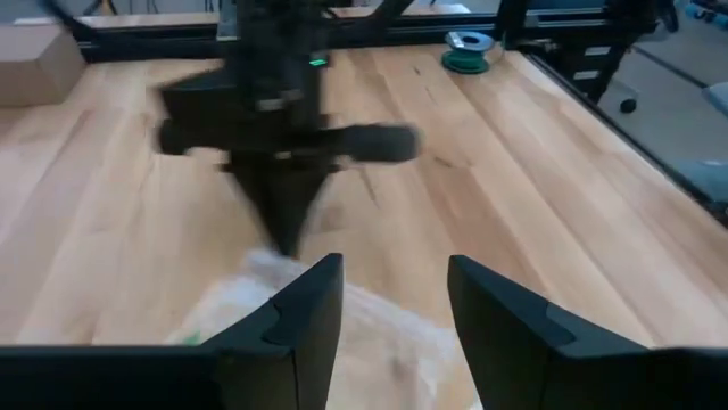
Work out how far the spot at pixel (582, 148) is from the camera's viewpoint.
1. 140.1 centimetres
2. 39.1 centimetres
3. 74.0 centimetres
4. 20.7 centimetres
2
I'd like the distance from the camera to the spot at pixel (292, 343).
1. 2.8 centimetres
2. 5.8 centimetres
2
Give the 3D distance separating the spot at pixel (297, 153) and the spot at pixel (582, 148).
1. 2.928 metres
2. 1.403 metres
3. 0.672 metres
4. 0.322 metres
4
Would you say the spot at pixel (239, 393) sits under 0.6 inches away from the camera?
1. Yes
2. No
2
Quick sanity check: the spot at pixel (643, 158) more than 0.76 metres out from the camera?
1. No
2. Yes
1
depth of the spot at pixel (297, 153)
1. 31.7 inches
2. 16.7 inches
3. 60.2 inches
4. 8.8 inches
4
